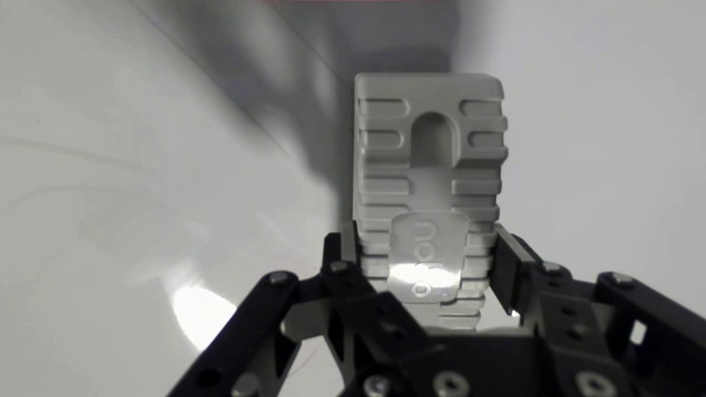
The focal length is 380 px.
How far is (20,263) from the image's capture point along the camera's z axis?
149 millimetres

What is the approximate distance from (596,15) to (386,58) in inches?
4.62

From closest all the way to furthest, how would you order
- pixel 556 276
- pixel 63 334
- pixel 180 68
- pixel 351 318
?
pixel 351 318, pixel 556 276, pixel 180 68, pixel 63 334

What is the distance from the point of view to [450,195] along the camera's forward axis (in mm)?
145

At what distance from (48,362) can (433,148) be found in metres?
0.192

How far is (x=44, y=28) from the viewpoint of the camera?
0.413 feet

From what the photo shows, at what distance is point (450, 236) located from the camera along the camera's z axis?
14.9 cm

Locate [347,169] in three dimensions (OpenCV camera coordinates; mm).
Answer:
(0, -14, 178)

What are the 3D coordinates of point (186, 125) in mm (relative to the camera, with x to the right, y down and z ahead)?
(-64, -29, 151)

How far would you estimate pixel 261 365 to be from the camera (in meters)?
0.090

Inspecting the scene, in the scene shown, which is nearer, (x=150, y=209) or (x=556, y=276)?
(x=556, y=276)

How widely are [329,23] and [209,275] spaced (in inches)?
4.87

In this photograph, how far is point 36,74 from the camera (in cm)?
13.0

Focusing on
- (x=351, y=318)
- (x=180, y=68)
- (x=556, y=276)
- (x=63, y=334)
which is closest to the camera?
(x=351, y=318)

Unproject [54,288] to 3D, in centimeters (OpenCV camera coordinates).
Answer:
(-12.2, 3.7, 15.7)

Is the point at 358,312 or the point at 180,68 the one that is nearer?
the point at 358,312

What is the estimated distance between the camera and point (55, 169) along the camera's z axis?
0.142 m

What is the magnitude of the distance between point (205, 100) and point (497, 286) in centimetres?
13.9

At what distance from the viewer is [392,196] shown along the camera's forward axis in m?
0.143

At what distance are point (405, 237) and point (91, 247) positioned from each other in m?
0.129

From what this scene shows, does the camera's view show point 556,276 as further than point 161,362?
No

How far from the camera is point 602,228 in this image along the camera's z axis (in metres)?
0.250

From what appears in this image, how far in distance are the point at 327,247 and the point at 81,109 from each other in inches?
4.06
